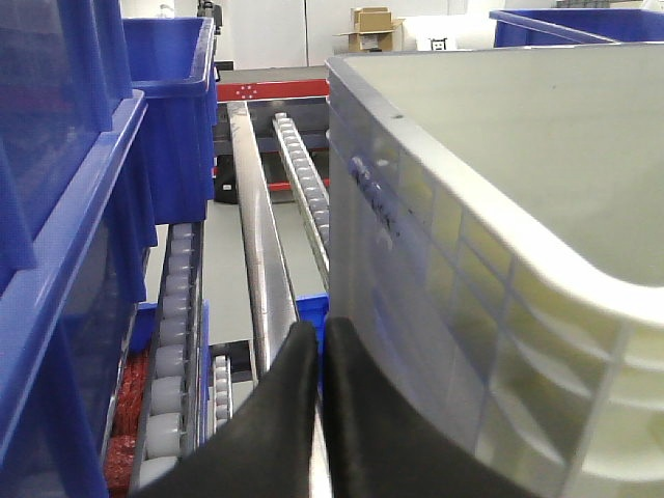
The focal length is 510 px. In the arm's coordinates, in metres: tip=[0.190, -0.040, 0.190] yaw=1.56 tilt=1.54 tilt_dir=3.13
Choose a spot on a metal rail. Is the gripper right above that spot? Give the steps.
Metal rail: pixel (259, 259)
Going straight down, the gripper lands at: (321, 438)
Gap right in the picture ≈ -0.055 m
Gap up in the picture ≈ 0.353 m
Picture right, in the arm's axes = (cos(yaw), sin(yaw)) = (cos(1.56), sin(1.56)) = (0.011, 1.000)
Picture up, in the arm's axes = (-sin(yaw), cos(yaw)) = (-1.000, 0.011)
Move = gap right × picture right + gap up × picture up = -0.055 × (0.011, 1.000) + 0.353 × (-1.000, 0.011) = (-0.354, -0.051) m
Target = tip + move = (0.190, -0.040) + (-0.354, -0.051) = (-0.164, -0.091) m
Distance to move = √((-0.354)² + (-0.051)²) = 0.358 m
Lined up (within 0.02 m)? 0.358 ≥ 0.02, so no
